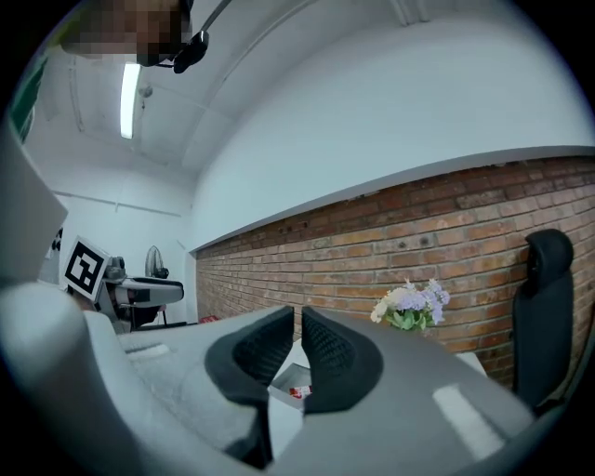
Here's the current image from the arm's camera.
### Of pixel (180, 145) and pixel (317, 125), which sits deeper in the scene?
pixel (180, 145)

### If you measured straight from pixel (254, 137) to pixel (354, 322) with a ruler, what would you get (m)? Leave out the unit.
1.45

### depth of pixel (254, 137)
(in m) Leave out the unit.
1.08

